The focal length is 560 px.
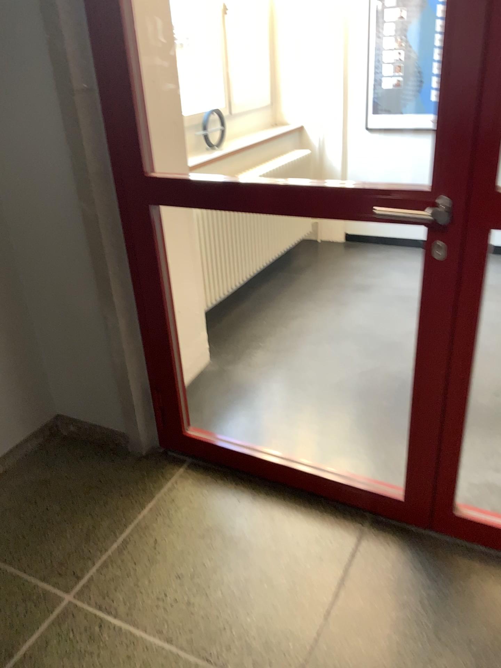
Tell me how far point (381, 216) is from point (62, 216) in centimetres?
111

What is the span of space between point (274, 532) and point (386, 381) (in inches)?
41.9

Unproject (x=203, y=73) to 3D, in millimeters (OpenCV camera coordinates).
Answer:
(-283, -1527, 3289)

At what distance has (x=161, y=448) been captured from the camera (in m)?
2.25

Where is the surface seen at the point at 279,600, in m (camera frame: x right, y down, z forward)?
(0.08, 0.78, 1.62)

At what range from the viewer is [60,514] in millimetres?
1992

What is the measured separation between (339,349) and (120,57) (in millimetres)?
1807

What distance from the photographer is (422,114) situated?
3.76 meters

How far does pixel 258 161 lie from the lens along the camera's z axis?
3.72 metres

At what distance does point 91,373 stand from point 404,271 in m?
2.45

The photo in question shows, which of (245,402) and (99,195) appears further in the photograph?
(245,402)

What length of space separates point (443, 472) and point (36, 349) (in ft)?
5.31

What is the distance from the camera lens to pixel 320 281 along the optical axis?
148 inches

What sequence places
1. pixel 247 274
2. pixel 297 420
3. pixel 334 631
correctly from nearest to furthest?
pixel 334 631, pixel 297 420, pixel 247 274

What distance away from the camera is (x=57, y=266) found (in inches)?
80.5

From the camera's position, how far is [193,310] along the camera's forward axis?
8.79ft

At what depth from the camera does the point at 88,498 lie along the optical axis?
2.06 metres

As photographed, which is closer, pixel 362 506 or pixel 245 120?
pixel 362 506

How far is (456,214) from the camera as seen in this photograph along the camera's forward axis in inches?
52.6

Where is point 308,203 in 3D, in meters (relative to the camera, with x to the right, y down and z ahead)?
(0.15, -0.35, 1.51)

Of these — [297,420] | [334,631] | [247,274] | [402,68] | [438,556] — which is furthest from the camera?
[402,68]

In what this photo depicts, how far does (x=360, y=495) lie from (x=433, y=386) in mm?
524

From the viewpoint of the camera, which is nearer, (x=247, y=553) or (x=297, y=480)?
(x=247, y=553)
